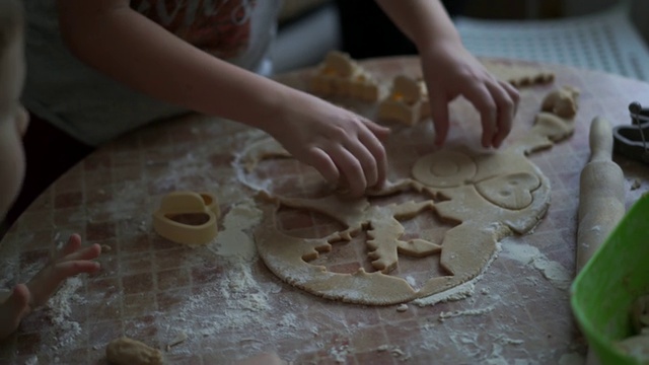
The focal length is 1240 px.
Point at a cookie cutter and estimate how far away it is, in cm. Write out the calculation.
Location: (188, 217)
Opposite edges: (153, 219), (219, 215)
Apparent size = √((219 − 153)² + (219 − 215)²) = 66 px
Physical size ≈ 7.7 cm
Distance from the camera = focal length × physical size ÷ apparent size = 1240 × 7.7 ÷ 66 = 144.7 cm
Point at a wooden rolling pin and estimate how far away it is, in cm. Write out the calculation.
Location: (599, 194)
Opposite edges: (577, 271), (607, 121)
Apparent size = √((607 − 577)² + (271 − 121)²) = 153 px
Physical size ≈ 17.1 cm
Distance from the camera = focal length × physical size ÷ apparent size = 1240 × 17.1 ÷ 153 = 138.6 cm
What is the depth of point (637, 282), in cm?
125.5
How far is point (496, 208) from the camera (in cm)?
142.2
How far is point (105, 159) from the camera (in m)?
1.566
